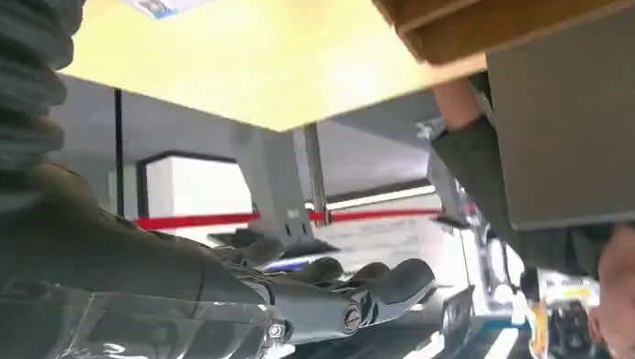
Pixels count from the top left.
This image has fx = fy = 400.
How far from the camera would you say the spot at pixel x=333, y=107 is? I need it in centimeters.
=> 72.3 centimeters
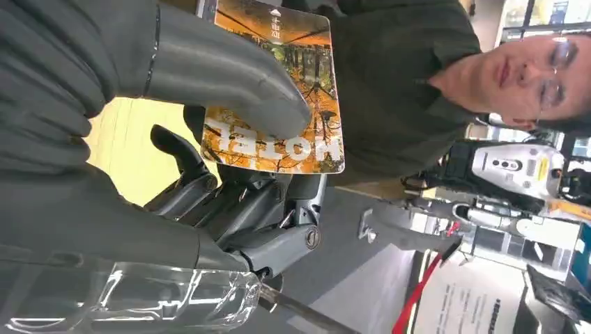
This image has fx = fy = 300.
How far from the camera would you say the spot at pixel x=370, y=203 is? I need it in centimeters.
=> 369.6 centimeters
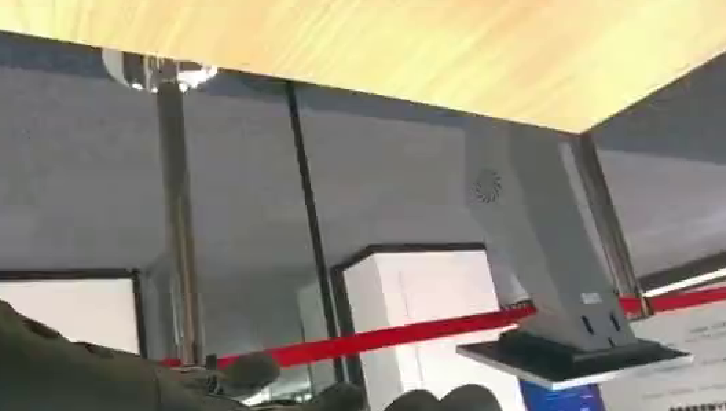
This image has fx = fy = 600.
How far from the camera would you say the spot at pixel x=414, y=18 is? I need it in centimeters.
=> 43.5 centimeters
